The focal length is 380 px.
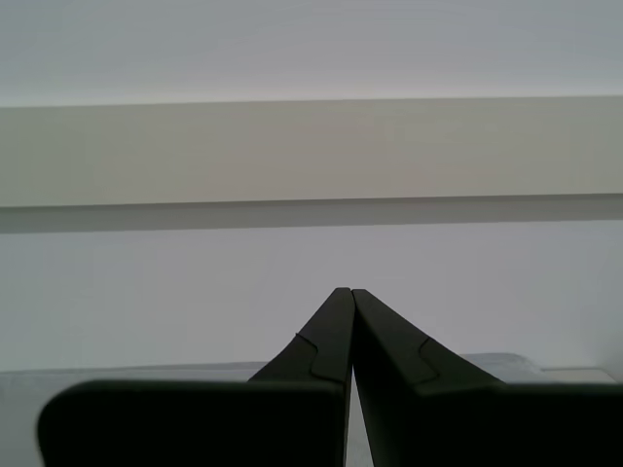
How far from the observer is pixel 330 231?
17.57 inches

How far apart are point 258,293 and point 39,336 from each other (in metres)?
0.296

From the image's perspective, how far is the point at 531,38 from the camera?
36.9 cm

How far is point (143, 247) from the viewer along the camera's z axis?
44.7 cm

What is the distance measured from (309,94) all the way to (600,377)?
0.552 meters

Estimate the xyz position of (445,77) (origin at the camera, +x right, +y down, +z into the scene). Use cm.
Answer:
(12.8, -15.9, 37.8)

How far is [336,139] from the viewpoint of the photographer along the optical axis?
370mm

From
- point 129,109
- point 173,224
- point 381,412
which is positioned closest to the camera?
point 381,412

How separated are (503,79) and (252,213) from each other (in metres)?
0.301

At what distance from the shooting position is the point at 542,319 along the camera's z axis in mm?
499

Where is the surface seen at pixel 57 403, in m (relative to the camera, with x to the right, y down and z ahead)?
(-0.025, 0.016, 0.036)

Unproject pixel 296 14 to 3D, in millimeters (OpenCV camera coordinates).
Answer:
(-21, -210, 356)

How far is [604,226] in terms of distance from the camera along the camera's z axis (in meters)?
0.455

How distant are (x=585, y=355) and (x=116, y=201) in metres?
0.631

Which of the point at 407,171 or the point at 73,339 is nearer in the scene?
the point at 407,171

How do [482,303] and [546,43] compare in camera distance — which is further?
[482,303]

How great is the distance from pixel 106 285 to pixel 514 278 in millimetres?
510

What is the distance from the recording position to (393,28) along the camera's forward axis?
363 millimetres

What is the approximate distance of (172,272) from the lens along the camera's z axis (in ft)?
1.509

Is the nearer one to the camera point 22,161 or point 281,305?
point 22,161

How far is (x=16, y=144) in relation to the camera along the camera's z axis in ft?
1.183

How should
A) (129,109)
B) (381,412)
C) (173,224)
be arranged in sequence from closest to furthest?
(381,412), (129,109), (173,224)

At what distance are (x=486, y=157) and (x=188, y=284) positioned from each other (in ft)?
1.212
